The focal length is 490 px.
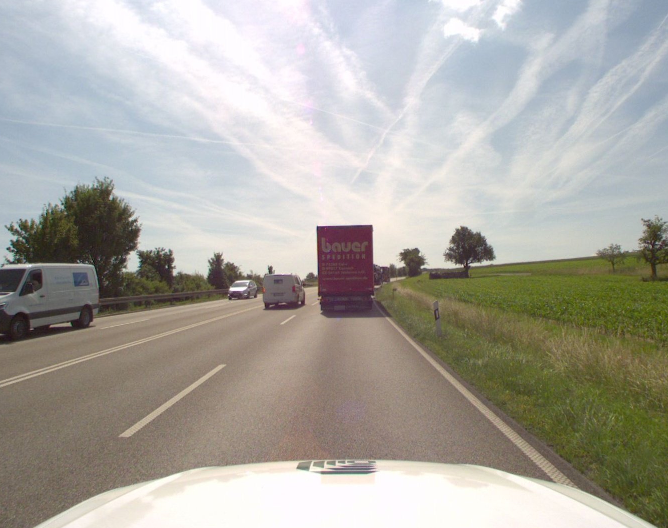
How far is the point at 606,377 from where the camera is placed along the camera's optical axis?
7.05 m

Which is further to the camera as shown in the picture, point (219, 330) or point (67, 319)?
point (67, 319)

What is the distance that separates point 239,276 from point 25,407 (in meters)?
55.1

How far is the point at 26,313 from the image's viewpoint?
48.2 feet

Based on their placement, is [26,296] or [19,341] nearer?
[19,341]

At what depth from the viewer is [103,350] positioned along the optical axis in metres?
11.1

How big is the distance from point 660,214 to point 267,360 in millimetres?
53137

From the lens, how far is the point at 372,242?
855 inches

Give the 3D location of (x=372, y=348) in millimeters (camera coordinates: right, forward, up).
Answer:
(824, 10531, -1813)

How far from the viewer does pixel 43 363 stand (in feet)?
30.9

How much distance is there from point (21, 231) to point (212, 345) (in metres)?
19.4

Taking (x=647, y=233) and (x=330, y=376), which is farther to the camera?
(x=647, y=233)

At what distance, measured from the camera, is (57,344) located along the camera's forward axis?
42.1ft

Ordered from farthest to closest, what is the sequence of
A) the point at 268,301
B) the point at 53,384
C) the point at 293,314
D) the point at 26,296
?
the point at 268,301 → the point at 293,314 → the point at 26,296 → the point at 53,384

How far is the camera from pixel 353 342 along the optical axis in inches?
458

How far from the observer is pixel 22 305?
48.5ft

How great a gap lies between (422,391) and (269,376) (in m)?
2.52

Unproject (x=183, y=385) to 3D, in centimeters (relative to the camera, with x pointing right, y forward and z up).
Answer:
(-227, 728, -181)

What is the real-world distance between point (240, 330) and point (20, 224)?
16.4m

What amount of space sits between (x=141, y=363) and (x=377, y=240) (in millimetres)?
13888

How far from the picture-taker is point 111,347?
1188 centimetres

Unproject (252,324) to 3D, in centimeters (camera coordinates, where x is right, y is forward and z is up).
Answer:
(-288, 1707, -210)

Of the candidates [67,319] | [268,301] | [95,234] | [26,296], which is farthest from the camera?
[95,234]
